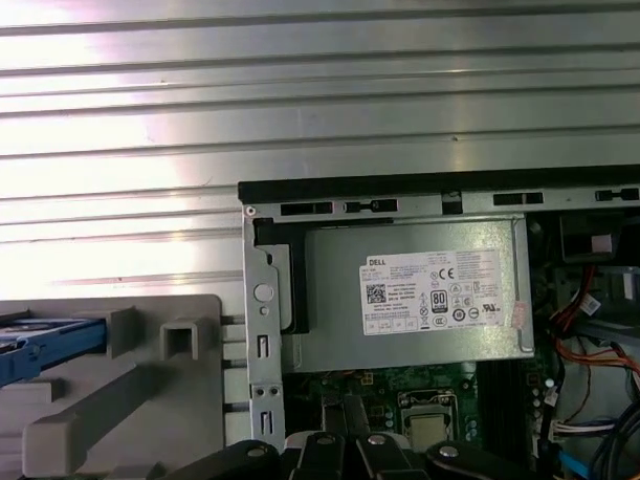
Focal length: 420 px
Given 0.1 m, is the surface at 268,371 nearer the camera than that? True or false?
false
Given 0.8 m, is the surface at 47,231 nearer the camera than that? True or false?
true
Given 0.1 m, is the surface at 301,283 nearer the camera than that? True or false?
false
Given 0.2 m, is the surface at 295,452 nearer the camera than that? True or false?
true
